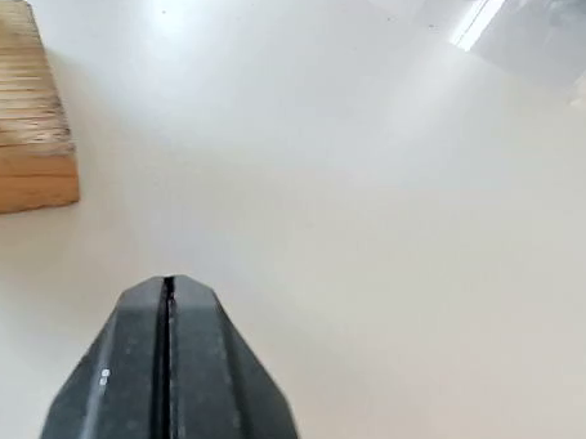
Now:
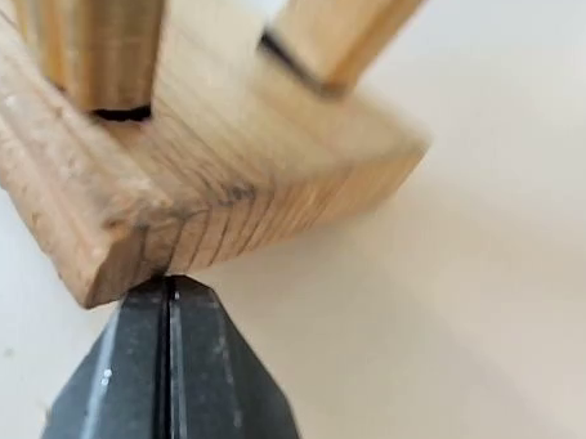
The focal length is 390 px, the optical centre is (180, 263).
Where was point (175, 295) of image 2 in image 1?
on the gripper
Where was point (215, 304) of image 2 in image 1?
on the gripper
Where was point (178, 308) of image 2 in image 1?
on the gripper
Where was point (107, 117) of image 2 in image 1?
moved
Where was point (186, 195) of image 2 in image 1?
out of view
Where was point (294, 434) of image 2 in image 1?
on the gripper
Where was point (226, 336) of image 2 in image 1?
on the gripper
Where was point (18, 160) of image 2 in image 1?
moved
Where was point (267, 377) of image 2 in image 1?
on the gripper
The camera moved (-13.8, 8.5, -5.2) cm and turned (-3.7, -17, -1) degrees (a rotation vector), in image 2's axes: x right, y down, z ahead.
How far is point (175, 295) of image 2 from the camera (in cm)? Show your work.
Match in image 1: it moves with the camera, so can't triangulate
Estimated depth ≈ 7.8 cm
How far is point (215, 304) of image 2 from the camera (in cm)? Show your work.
Match in image 1: it moves with the camera, so can't triangulate
Estimated depth ≈ 7.3 cm
